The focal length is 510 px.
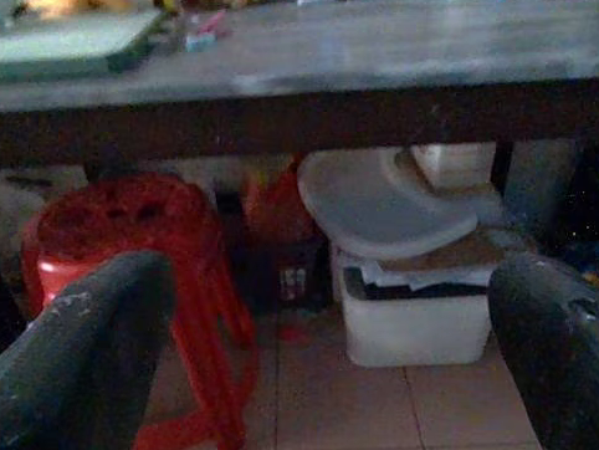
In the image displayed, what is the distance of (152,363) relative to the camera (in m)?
0.089

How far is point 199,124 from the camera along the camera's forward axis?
503mm

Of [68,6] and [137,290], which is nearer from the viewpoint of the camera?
[137,290]

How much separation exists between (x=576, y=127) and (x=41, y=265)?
26.18 inches

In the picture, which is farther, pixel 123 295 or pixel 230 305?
pixel 230 305

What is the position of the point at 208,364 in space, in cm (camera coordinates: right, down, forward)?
(-14.2, 21.7, 77.8)

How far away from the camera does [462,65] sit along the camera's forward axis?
0.493 m

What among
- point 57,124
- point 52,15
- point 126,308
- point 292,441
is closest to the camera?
point 126,308

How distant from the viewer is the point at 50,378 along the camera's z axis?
6.0 cm

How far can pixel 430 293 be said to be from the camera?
924mm

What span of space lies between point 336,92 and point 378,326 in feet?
1.914

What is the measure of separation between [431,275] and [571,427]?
0.869m

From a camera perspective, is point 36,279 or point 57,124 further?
point 36,279

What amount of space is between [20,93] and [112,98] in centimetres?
9.1

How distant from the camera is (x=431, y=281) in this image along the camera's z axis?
91.7 centimetres

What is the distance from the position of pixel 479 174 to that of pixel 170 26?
69.3 centimetres

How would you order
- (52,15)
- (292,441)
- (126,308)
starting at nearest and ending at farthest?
1. (126,308)
2. (52,15)
3. (292,441)

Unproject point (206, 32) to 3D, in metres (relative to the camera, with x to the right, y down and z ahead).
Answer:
(-0.113, -0.235, 0.630)

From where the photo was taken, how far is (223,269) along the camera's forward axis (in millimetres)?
916

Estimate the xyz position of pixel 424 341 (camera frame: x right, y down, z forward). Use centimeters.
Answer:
(24.8, 23.0, 99.1)

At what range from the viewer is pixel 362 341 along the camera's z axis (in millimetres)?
987

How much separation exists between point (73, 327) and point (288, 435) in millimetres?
936

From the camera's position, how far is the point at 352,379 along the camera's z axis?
1.016 metres
